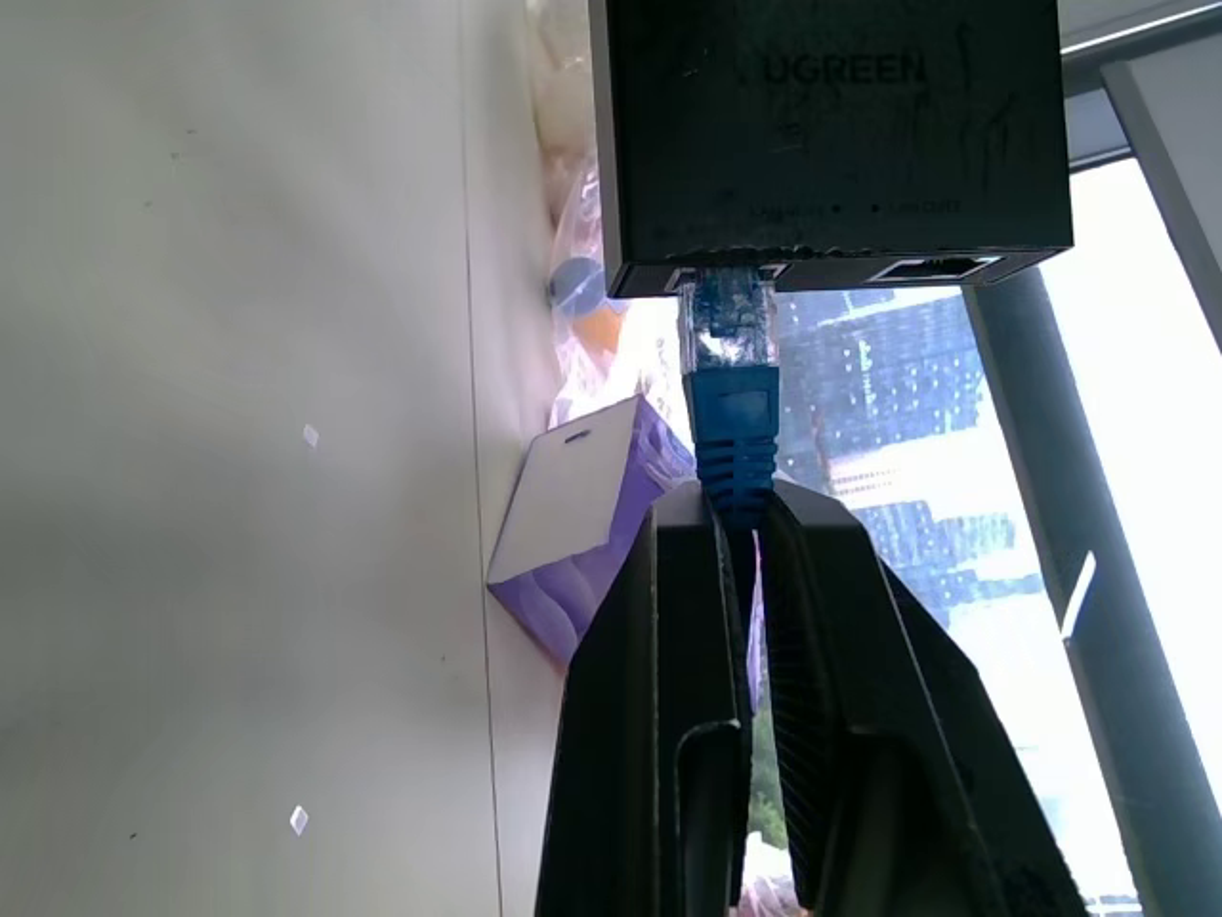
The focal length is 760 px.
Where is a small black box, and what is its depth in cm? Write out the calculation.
Position in the image: (825, 127)
Edge pixels: (599, 150), (1067, 128)
Size in the image = sqrt((1067 - 599)**2 + (150 - 128)**2) = 469 px
Actual size ~ 5.3 cm
Distance = focal length * actual size / size in the image = 760 * 5.3 / 469 = 8.6 cm
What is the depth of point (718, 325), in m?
0.09
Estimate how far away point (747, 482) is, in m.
0.09
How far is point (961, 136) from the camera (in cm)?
8.3
